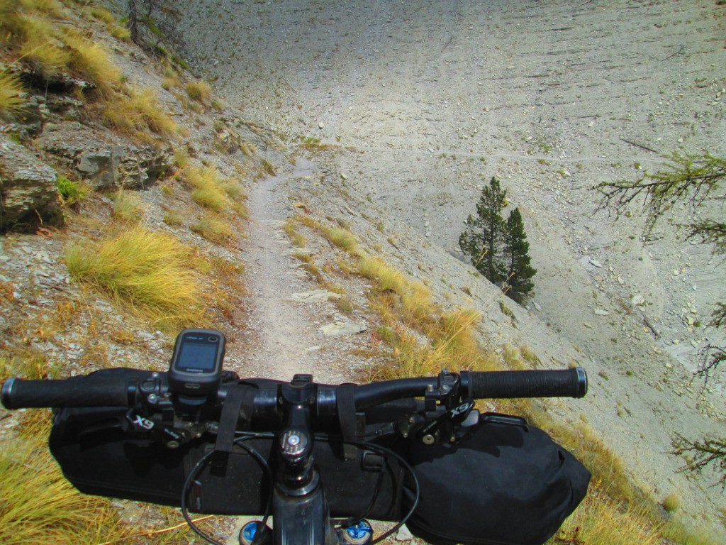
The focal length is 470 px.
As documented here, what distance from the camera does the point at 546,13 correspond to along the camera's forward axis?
4203cm

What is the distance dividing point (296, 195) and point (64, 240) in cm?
981

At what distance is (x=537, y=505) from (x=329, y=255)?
28.7 ft

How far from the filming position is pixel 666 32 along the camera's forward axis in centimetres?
3828

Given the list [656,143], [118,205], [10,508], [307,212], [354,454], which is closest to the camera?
[354,454]

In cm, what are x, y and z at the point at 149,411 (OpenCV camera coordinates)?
(-61, 40, 134)

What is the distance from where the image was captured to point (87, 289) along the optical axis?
4820 mm

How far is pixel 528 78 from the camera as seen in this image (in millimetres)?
39656

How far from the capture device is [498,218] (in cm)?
2773

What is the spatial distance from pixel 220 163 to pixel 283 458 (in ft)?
47.3

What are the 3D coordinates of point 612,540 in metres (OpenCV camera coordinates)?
(2.21, 2.36, 4.16)

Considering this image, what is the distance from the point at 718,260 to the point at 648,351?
31.9ft

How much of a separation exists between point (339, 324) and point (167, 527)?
164 inches

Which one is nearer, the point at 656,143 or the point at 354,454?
the point at 354,454

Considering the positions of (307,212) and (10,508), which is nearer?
(10,508)

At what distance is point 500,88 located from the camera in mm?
39750

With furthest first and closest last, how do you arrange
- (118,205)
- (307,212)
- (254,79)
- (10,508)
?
(254,79) → (307,212) → (118,205) → (10,508)

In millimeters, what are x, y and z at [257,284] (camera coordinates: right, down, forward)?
(-1697, 200, 7602)

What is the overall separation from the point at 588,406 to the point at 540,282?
1631cm

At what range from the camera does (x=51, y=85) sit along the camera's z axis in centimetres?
794

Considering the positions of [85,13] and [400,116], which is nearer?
[85,13]

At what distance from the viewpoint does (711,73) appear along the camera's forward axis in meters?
35.3

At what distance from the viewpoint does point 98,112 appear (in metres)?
8.95
